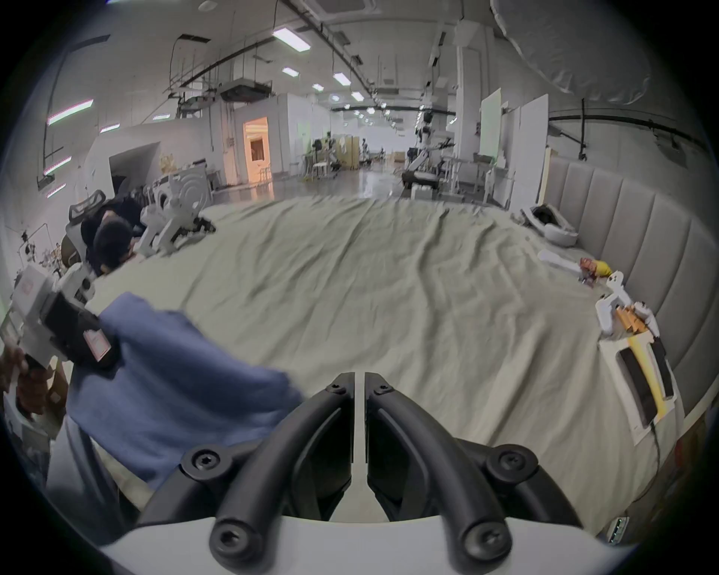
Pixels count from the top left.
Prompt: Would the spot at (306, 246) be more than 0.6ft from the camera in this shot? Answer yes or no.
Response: yes

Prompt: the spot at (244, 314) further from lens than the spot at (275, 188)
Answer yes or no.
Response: no

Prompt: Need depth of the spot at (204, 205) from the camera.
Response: ~6.9ft

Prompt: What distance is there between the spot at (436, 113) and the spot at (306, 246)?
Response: ~23.3ft

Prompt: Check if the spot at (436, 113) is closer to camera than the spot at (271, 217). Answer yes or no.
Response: no

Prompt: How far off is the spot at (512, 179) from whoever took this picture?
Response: ~8.0ft

